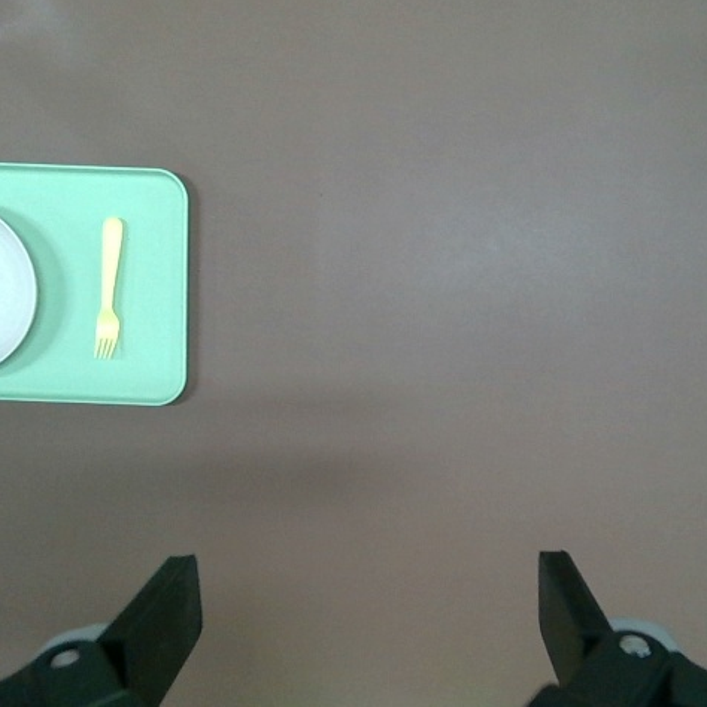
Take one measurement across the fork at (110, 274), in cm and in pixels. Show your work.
Real size ≈ 15.9 cm
Edge pixels: (105, 358), (115, 219)
Size in the image = √((115 - 105)² + (358 - 219)²) = 139 px
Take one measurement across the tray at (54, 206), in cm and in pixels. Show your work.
Real size ≈ 26.6 cm
Edge pixels: (52, 400), (60, 166)
Size in the image = √((60 - 52)² + (400 - 166)²) = 234 px
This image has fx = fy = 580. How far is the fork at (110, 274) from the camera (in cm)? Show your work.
Distance = focal length × real size / size in the image = 580 × 15.9 / 139 = 66.3 cm
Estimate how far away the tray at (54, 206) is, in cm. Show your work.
Distance = focal length × real size / size in the image = 580 × 26.6 / 234 = 65.9 cm
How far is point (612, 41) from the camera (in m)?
0.631
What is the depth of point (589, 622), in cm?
11.4
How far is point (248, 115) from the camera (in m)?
0.638
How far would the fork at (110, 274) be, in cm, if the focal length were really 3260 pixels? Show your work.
Distance = focal length × real size / size in the image = 3260 × 15.9 / 139 = 372.9 cm
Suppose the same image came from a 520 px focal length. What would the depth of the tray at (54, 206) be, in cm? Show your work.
Distance = focal length × real size / size in the image = 520 × 26.6 / 234 = 59.1 cm
